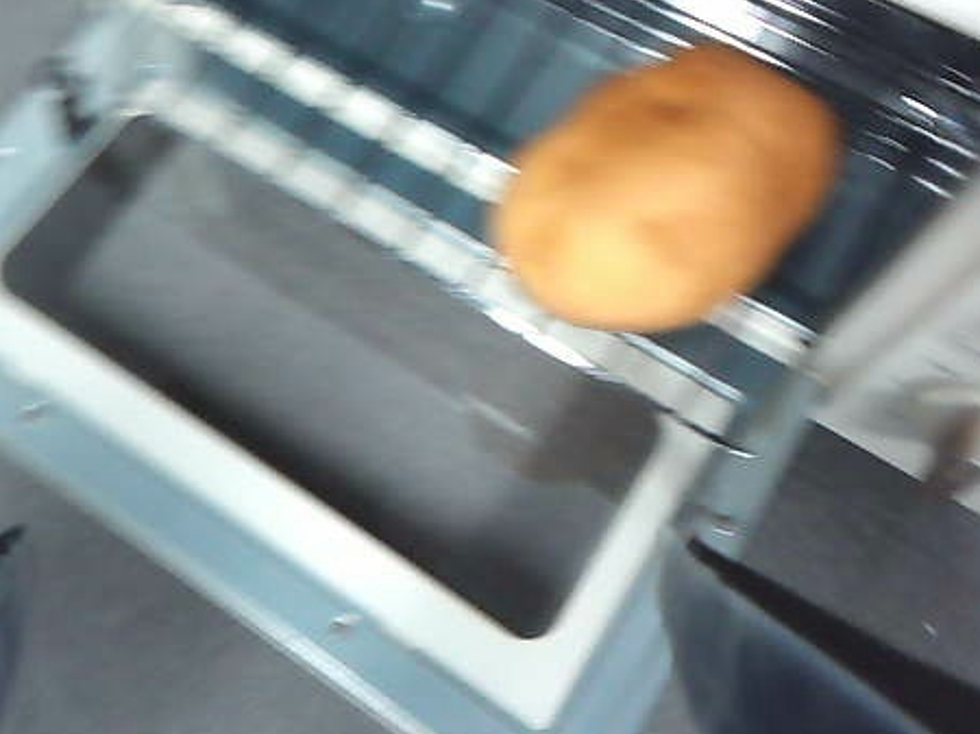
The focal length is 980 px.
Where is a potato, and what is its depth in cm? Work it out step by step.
Position in the image: (663, 197)
Edge pixels: (538, 301), (797, 84)
Apparent size = √((797 − 538)² + (301 − 84)²) = 338 px
True size ≈ 8.7 cm
Distance from the camera = focal length × true size / apparent size = 980 × 8.7 / 338 = 25.2 cm
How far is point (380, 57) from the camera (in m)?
0.355
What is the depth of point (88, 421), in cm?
30.4
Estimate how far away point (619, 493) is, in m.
0.333
